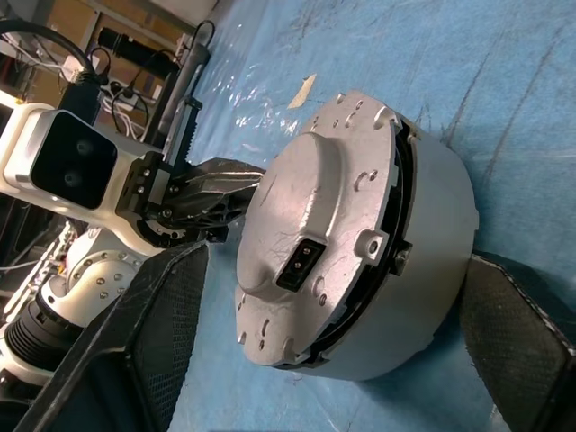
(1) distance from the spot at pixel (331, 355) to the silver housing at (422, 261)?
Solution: The distance is about 33 millimetres.
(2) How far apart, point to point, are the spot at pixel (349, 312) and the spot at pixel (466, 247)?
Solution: Roughly 34 millimetres in a straight line.
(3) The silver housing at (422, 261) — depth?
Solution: Its depth is about 84 millimetres.
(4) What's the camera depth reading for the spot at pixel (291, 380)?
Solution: 154 millimetres.
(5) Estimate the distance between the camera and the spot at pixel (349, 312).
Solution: It's roughly 85 millimetres from the lens.
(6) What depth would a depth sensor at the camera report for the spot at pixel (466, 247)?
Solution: Maybe 88 millimetres.
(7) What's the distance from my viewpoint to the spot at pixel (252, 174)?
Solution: About 153 millimetres from the camera.
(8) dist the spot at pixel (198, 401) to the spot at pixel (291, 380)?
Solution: 109 millimetres
